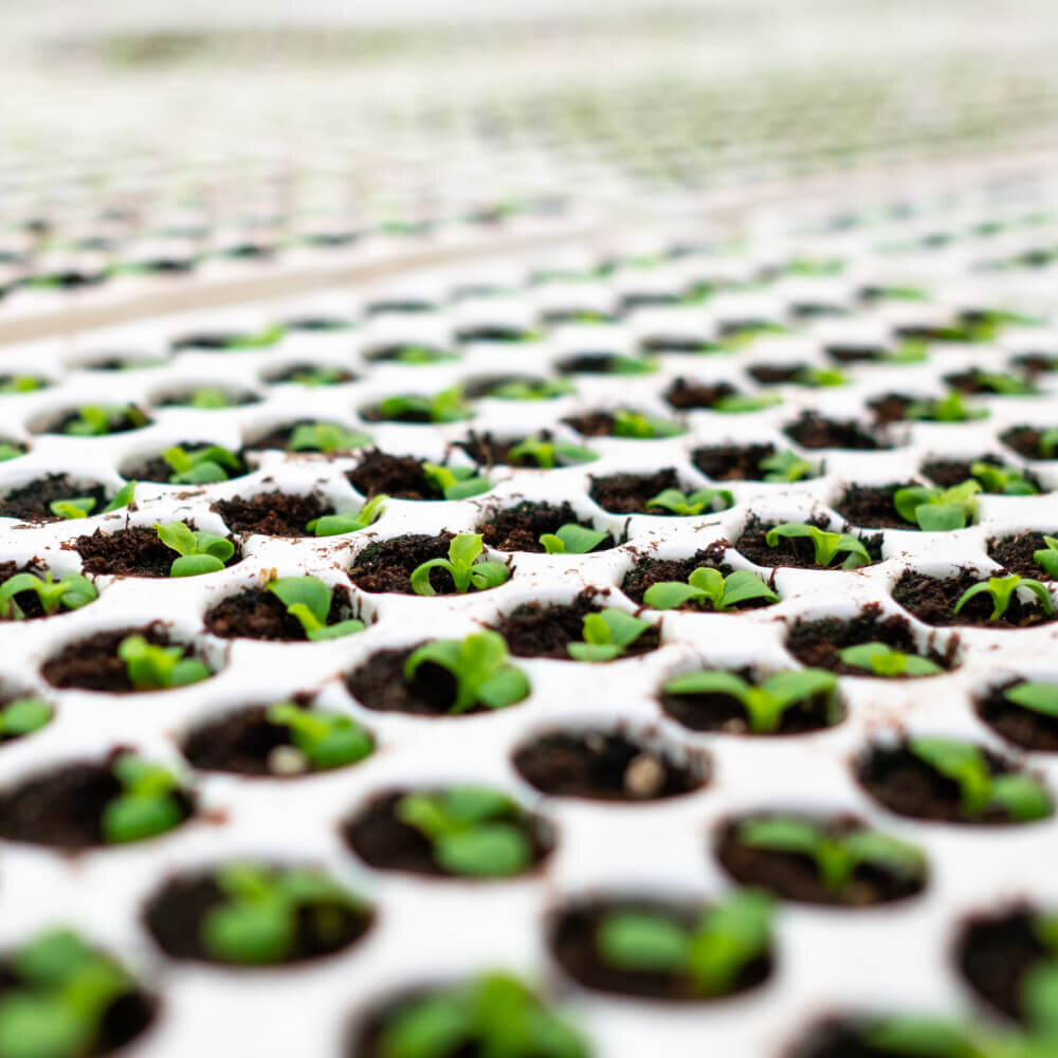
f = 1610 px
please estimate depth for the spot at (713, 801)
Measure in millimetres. It's roughly 223 millimetres from the lens.
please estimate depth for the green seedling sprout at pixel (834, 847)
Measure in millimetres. It's roughly 210 millimetres from the lens.
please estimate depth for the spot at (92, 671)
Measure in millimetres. It's roughly 252 millimetres from the lens.
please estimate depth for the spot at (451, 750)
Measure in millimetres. It's roughly 231 millimetres from the lens.
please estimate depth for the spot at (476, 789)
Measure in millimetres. It's roughly 220 millimetres from the lens.
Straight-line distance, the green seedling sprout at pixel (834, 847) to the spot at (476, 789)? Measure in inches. ~1.9 inches
